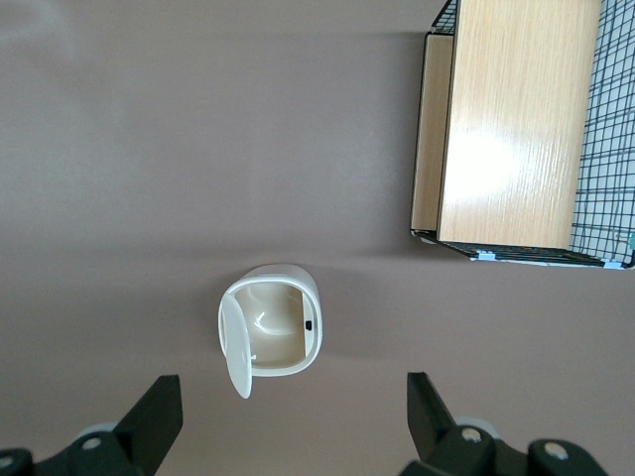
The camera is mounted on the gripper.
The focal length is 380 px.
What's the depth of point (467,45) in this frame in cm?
42.5 cm
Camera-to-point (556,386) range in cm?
63.7 cm
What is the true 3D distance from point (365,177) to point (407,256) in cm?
14.4 cm
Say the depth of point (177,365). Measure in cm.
63.8 cm
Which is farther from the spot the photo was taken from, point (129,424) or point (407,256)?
Point (407,256)
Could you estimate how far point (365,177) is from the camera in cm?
60.2 cm
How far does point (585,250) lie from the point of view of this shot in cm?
42.5 cm
